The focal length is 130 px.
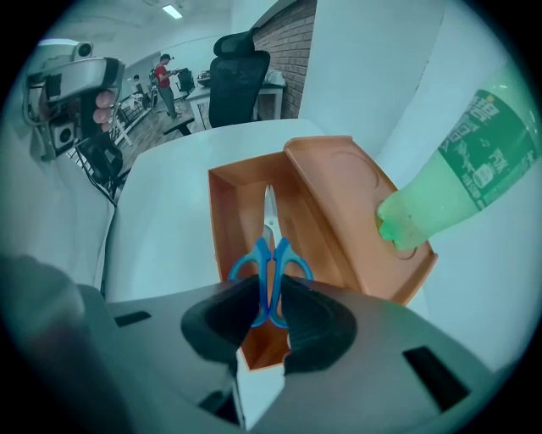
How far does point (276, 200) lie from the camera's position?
204 mm

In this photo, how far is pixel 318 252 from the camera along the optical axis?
16.7 cm

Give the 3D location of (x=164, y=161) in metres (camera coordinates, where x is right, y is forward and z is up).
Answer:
(-0.277, 0.268, 0.142)

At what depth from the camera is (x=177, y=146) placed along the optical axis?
297 millimetres

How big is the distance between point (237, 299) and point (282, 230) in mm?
119

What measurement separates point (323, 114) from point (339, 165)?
0.992 ft

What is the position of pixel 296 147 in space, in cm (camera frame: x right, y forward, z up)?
(4.1, 17.5, 10.1)

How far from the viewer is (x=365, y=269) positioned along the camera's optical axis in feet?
0.337

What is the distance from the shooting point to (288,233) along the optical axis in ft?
0.593

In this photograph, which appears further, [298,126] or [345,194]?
[298,126]

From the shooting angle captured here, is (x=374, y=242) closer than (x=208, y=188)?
Yes

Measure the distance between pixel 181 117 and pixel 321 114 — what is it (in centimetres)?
387.6

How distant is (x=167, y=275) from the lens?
0.154 metres

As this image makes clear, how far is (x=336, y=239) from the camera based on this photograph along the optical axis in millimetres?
124

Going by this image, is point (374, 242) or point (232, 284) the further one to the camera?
point (374, 242)

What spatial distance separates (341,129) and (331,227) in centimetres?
31.7

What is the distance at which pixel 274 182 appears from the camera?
0.716 ft

